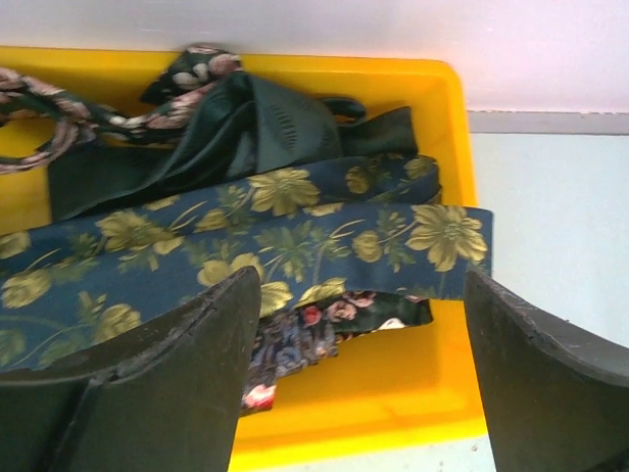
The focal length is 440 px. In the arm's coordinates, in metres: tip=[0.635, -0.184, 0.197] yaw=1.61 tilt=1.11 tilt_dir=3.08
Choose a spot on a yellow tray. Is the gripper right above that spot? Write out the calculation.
Yellow tray: at (390, 395)
Where the gripper would land: (321, 299)
Offset right in the image ≈ 0.055 m
Offset up in the image ≈ -0.065 m
Image right, in the arm's axes = (cos(yaw), sin(yaw)) = (cos(1.61), sin(1.61)) = (-0.039, 0.999)
Image up, in the arm's axes = (-sin(yaw), cos(yaw)) = (-0.999, -0.039)
Move = offset right * image right + offset up * image up = 0.055 * (-0.039, 0.999) + (-0.065) * (-0.999, -0.039) = (0.063, 0.057) m
Target = tip + move = (0.635, -0.184) + (0.063, 0.057) = (0.698, -0.127) m
Length of the move = sqrt(0.063^2 + 0.057^2) = 0.085 m
Lined up (within 0.02 m)? 0.085 >= 0.02, so no
